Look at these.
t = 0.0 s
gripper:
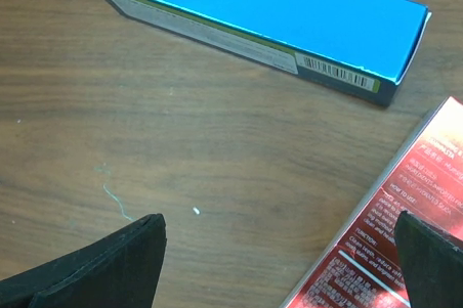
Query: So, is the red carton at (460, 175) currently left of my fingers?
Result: No
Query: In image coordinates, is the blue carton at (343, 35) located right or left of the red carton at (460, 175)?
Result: left
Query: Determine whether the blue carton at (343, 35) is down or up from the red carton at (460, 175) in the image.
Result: up
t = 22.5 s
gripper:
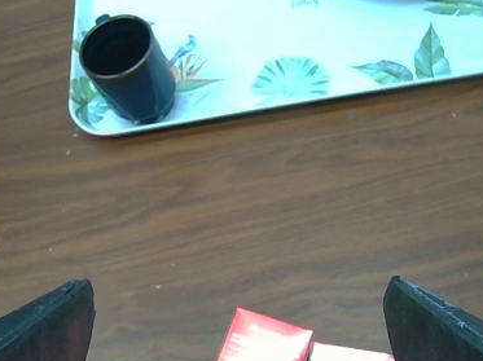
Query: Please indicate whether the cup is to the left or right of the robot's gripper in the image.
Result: left
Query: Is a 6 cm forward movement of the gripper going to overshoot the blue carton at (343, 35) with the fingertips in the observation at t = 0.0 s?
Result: No
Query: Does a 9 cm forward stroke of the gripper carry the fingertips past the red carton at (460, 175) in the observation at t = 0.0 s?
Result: Yes
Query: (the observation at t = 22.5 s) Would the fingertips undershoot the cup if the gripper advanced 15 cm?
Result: Yes
